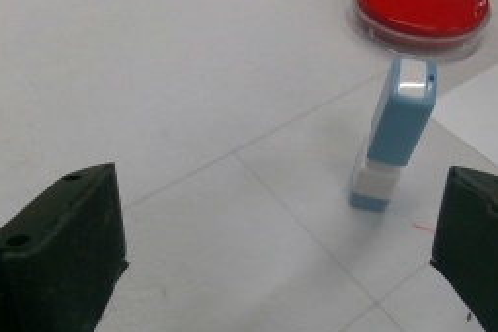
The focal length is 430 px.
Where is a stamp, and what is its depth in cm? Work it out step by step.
Pixel: (393, 133)
Opposite edges: (372, 127), (416, 143)
Span in pixels = √((416 - 372)² + (143 - 127)²) = 47 px
Physical span ≈ 1.6 cm
Depth = focal length · physical span / span in pixels = 430 · 1.6 / 47 = 14.6 cm
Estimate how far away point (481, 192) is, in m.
0.089
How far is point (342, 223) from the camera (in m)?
0.175
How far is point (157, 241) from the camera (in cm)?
16.9
